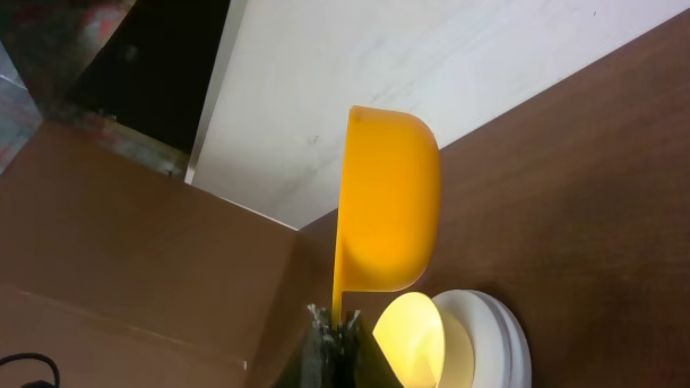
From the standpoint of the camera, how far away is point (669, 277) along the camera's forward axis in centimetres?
25.7

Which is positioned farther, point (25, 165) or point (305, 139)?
point (25, 165)

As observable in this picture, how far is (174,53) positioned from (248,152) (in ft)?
0.992

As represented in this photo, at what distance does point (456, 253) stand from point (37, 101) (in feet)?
4.092

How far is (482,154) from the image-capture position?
509 mm

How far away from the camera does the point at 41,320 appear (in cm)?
85.5

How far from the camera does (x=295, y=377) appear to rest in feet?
0.199

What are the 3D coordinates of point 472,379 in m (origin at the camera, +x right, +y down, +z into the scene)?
(0.107, 0.156, 0.308)

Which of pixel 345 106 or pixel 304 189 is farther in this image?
pixel 304 189

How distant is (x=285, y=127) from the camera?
696 millimetres

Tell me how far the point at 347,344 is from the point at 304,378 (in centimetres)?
1.7

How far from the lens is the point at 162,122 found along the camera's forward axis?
1.069 metres

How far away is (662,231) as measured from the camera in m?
0.274

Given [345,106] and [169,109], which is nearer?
[345,106]

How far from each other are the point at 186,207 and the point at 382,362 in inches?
43.75

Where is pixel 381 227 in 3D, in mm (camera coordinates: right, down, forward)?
(10, 9, 101)

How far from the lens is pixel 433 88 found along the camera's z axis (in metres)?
0.505

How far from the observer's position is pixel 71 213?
3.110ft

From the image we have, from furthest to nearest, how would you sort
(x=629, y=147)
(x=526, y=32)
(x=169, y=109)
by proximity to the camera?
(x=169, y=109), (x=526, y=32), (x=629, y=147)

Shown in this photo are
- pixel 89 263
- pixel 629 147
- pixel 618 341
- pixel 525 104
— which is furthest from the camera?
pixel 89 263

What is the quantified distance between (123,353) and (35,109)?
751 millimetres

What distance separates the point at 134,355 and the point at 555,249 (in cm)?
98.2

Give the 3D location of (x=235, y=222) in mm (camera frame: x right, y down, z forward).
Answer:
(-332, 86, 1117)
